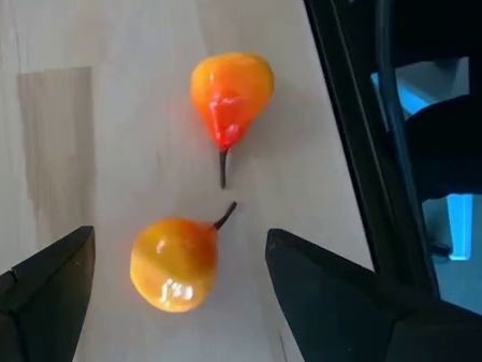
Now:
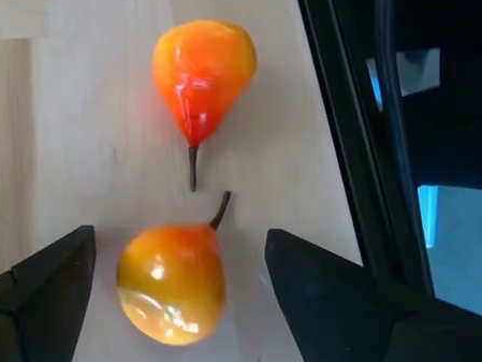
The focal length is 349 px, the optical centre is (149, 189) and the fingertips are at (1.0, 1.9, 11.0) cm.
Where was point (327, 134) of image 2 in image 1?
[338, 144]
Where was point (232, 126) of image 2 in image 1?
[255, 134]
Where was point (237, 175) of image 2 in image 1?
[261, 176]
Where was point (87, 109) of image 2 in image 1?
[137, 120]
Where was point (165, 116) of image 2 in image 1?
[201, 126]
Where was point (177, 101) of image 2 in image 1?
[210, 115]
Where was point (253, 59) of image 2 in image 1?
[272, 83]
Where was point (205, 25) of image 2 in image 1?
[233, 56]
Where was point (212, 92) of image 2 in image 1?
[238, 109]
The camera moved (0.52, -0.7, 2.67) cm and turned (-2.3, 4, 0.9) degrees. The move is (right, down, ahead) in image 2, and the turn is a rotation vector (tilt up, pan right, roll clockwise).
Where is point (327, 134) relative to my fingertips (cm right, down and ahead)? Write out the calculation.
In image 1: (338, 144)
Lens distortion: small
Without the rotation = (338, 144) rotated by (2.3, -4, -0.9) degrees = (308, 129)
Parallax in x = 308 - 327 = -19 px
Pixels from centre = 308 - 149 = 159 px
Depth = (focal length * move right - pixels from centre * move ahead) / parallax = (349 * 0.52 - 159 * 2.67) / (-19) = (181.48 - 424.53) / (-19) = -243.05 / (-19) = 12.8 cm
Right of the camera = (x - centre x) * depth / focal length = (327 - 149) * 12.8 / 349 = 6.5 cm
Down from the camera = (y - centre y) * depth / focal length = (134 - 189) * 12.8 / 349 = -2.0 cm
From the fingertips = (right, down, depth) - fingertips = (6.5, -2.0, 12.8) - (1.0, 1.9, 11.0) = (5.5, -3.9, 1.8) cm
Is that point where the fingertips would close? no
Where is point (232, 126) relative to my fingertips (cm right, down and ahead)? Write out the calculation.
In image 1: (255, 134)
Lens distortion: small
Without the rotation = (255, 134) rotated by (2.3, -4, -0.9) degrees = (229, 119)
Parallax in y = 119 - 126 = -7 px, too small to triangulate
Depth ~ 12.3 cm
Right of the camera = (x - centre x) * depth / focal length = (232 - 149) * 12.3 / 349 = 2.9 cm
Down from the camera = (y - centre y) * depth / focal length = (126 - 189) * 12.3 / 349 = -2.2 cm
From the fingertips = (right, down, depth) - fingertips = (2.9, -2.2, 12.3) - (1.0, 1.9, 11.0) = (1.9, -4.1, 1.3) cm
Is that point where the fingertips would close? no
